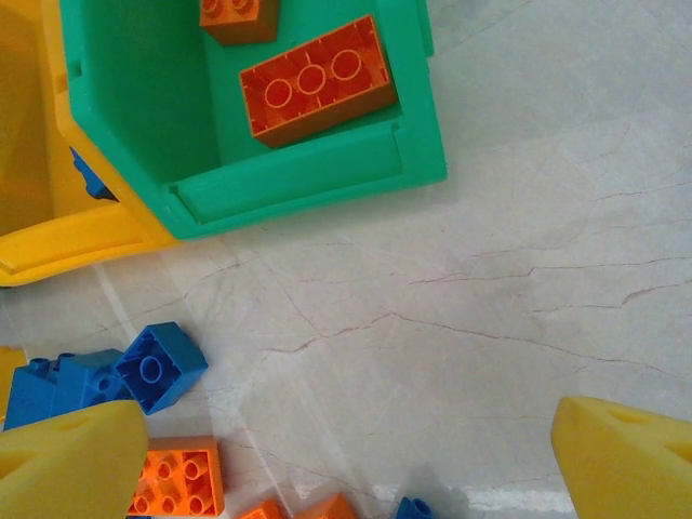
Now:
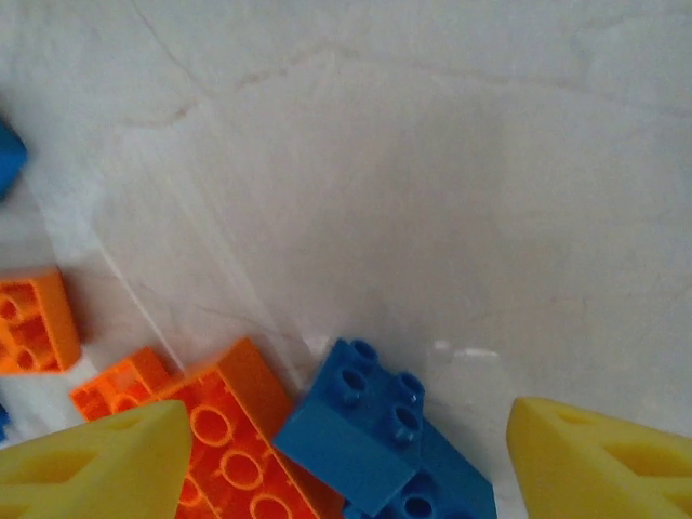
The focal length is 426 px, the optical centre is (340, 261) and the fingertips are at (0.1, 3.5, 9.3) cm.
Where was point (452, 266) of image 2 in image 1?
[477, 448]
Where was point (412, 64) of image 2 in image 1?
[442, 326]
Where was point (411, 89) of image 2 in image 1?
[442, 339]
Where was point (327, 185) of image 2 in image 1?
[394, 393]
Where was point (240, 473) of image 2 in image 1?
out of view
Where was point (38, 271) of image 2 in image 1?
[205, 441]
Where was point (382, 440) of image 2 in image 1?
out of view
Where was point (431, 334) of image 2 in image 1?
[466, 495]
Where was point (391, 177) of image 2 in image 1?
[435, 390]
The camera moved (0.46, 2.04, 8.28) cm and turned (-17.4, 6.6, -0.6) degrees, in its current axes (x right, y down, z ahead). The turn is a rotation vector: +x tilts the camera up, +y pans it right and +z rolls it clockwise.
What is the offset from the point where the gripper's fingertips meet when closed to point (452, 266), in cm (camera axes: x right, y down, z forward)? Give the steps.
Same point in image 1: (477, 448)
Lens distortion: small, but the shift is too small to rely on once the turn is undone
Depth by eye ≈ 11.5 cm
Right of the camera = (x − centre x) × depth / focal length = (452 − 340) × 11.5 / 426 = 3.0 cm
Down from the camera = (y − centre y) × depth / focal length = (266 − 261) × 11.5 / 426 = 0.1 cm
From the fingertips = (right, down, depth) − fingertips = (3.0, 0.1, 11.5) − (0.1, 3.5, 9.3) = (2.9, -3.4, 2.2) cm
Would closing now pinch that exact spot? no
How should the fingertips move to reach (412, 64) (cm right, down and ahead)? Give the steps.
Same point in image 1: (442, 326)
Lens distortion: small
Corrected for the turn = (442, 326) rotated by (17.4, -6.6, 0.6) degrees = (391, 196)
Shift in y = 196 − 64 = 132 px
Pixels from centre = 196 − 261 = -65 px
Depth = (focal length × move down − pixels from centre × move ahead) / shift = (426 × 2.04 − (-65) × 8.28) / 132 = (869.04 − (-538.2)) / 132 = 1407.24 / 132 = 10.7 cm
Right of the camera = (x − centre x) × depth / focal length = (412 − 340) × 10.7 / 426 = 1.8 cm
Down from the camera = (y − centre y) × depth / focal length = (64 − 261) × 10.7 / 426 = -4.9 cm
From the fingertips = (right, down, depth) − fingertips = (1.8, -4.9, 10.7) − (0.1, 3.5, 9.3) = (1.7, -8.4, 1.4) cm
Would closing now pinch that exact spot? no
